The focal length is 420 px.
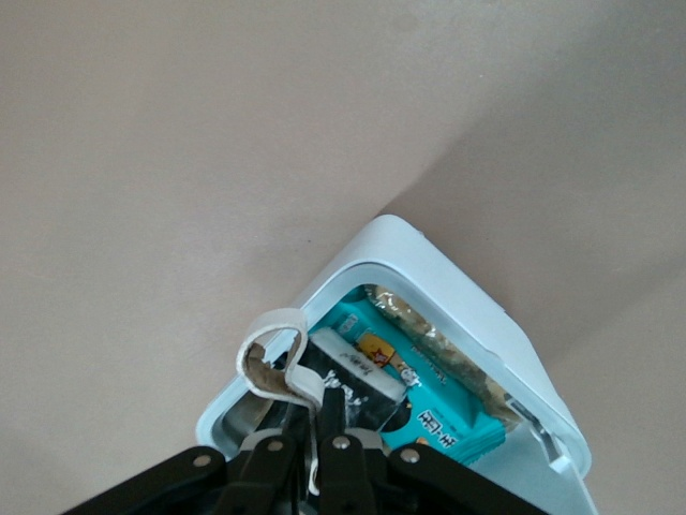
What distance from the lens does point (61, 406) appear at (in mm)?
400

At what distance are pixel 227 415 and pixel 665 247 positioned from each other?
280mm

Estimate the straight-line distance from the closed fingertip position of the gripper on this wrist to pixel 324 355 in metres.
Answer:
0.033

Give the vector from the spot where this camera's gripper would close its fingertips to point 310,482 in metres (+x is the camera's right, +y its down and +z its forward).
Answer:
(0.000, 0.010, -0.035)

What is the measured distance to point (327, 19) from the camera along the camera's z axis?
0.815 feet

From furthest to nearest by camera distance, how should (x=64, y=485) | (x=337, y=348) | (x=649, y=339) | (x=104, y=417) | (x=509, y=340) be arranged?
(x=64, y=485)
(x=104, y=417)
(x=649, y=339)
(x=509, y=340)
(x=337, y=348)

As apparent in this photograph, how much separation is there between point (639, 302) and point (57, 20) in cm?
43.1

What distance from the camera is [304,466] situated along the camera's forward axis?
13.0 cm

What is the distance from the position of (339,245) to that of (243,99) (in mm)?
116

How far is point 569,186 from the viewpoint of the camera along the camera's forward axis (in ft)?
0.839

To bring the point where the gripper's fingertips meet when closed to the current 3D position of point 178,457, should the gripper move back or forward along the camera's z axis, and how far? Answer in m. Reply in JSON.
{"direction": "back", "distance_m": 0.053}

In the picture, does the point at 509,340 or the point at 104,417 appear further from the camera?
the point at 104,417

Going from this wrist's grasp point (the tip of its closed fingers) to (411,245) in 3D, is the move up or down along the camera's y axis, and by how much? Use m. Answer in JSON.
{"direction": "up", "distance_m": 0.067}

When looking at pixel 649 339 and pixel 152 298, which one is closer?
pixel 649 339

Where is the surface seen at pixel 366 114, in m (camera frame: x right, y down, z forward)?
(0.013, -0.092, 0.263)

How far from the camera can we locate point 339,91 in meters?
0.261

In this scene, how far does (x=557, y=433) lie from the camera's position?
174mm

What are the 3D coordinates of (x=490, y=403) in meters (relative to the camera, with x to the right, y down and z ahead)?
(0.071, 0.071, 0.203)

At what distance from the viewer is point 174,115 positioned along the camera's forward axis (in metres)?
0.283

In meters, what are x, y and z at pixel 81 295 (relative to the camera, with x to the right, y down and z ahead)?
(-0.224, 0.031, 0.350)

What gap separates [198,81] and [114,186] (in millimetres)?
106

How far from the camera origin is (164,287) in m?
0.332

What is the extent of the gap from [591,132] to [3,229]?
444 millimetres

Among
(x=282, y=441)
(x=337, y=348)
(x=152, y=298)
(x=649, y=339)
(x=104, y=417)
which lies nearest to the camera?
(x=282, y=441)

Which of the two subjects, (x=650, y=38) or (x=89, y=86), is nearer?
(x=650, y=38)

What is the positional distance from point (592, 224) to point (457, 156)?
9.6 cm

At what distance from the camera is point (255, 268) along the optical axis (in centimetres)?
31.2
